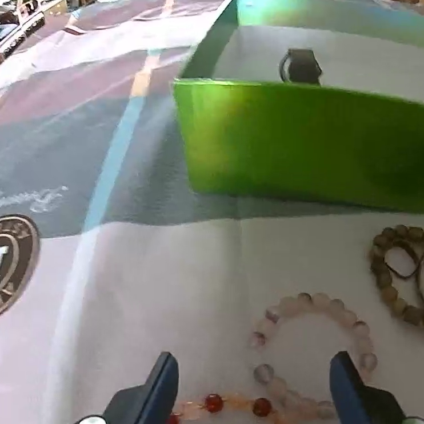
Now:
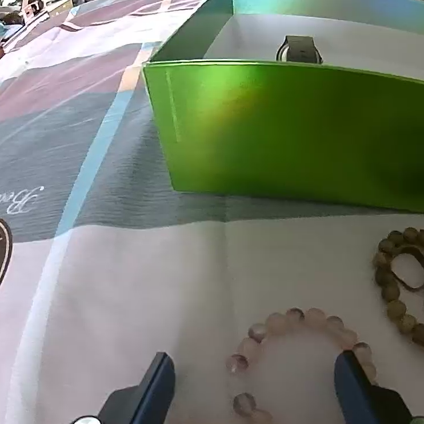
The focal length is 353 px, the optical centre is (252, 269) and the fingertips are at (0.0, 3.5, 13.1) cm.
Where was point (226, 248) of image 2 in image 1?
[240, 242]
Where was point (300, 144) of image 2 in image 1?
[303, 153]
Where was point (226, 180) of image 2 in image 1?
[238, 183]
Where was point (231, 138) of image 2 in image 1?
[242, 149]
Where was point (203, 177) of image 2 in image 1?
[217, 180]
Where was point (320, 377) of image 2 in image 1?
[325, 354]
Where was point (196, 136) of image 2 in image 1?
[213, 147]
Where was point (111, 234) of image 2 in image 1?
[137, 230]
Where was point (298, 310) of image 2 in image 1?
[306, 294]
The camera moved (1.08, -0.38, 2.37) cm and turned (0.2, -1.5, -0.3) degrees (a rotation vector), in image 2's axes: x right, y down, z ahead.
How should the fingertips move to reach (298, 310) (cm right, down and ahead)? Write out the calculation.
Same point in image 1: (306, 294)
Lens distortion: small
Without the rotation = (306, 294) rotated by (-0.2, 1.5, 0.3) degrees = (315, 296)
Parallax in x = 315 - 298 = 17 px
Pixels from centre = 315 - 252 = 63 px
Depth = (focal length * move right - pixels from centre * move ahead) / parallax = (353 * 1.08 - 63 * 2.37) / 17 = (381.24 - 149.31) / 17 = 231.93 / 17 = 13.6 cm
Right of the camera = (x - centre x) * depth / focal length = (298 - 252) * 13.6 / 353 = 1.8 cm
Down from the camera = (y - centre y) * depth / focal length = (310 - 269) * 13.6 / 353 = 1.6 cm
Offset = (right, down, depth) - fingertips = (1.8, 1.6, 13.6) - (0.0, 3.5, 13.1) = (1.8, -1.9, 0.5) cm
Between the fingers? maybe
